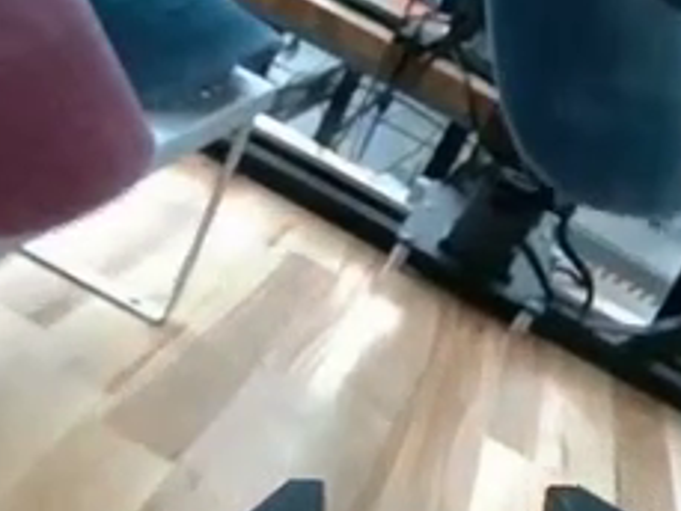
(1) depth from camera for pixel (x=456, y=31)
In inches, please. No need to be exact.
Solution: The camera is 77 in from pixel (x=456, y=31).
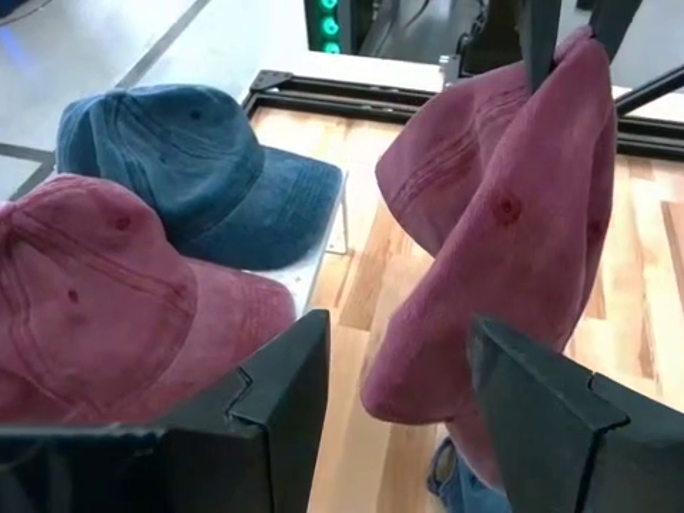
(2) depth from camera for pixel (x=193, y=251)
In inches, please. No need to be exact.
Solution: The camera is 16 in from pixel (x=193, y=251).
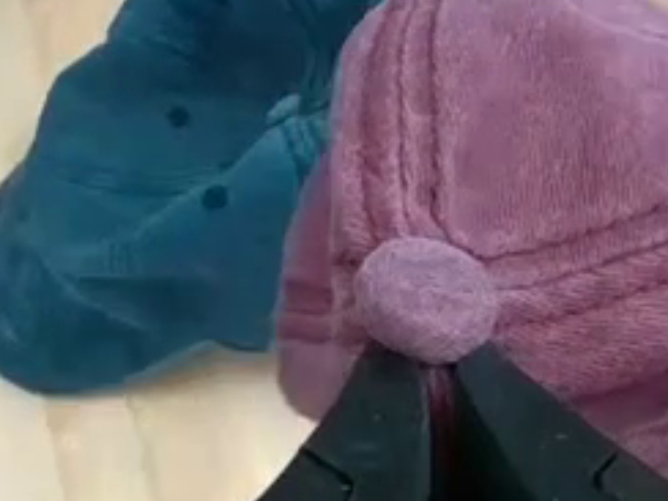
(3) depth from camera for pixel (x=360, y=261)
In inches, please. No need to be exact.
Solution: The camera is 4 in from pixel (x=360, y=261).
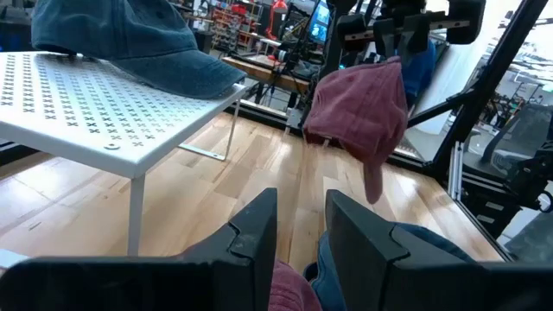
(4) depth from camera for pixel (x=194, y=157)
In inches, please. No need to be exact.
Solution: The camera is 19 in from pixel (x=194, y=157).
